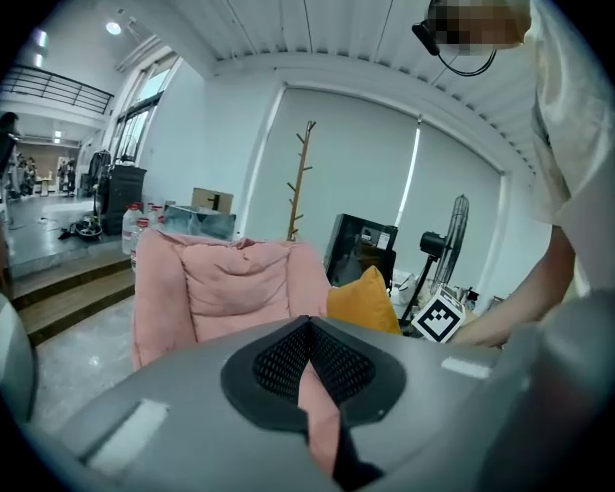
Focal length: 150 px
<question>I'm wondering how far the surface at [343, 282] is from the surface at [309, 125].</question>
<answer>About 118.5 centimetres apart.</answer>
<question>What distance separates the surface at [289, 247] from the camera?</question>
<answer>About 62.4 centimetres.</answer>
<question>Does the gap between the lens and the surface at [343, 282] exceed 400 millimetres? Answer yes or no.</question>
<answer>Yes</answer>
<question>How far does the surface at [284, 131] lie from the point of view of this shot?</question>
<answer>The depth is 147.4 centimetres.</answer>
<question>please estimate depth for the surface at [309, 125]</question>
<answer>It's roughly 96.6 centimetres from the lens.</answer>
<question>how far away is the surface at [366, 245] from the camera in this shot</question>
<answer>Depth: 92.5 centimetres.</answer>
